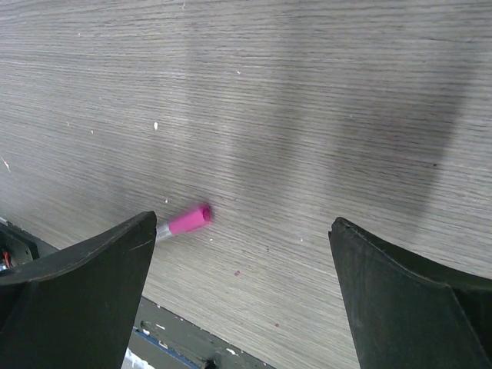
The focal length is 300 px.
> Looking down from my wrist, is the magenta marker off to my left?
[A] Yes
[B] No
[A] Yes
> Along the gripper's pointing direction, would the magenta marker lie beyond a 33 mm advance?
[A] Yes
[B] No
[A] Yes
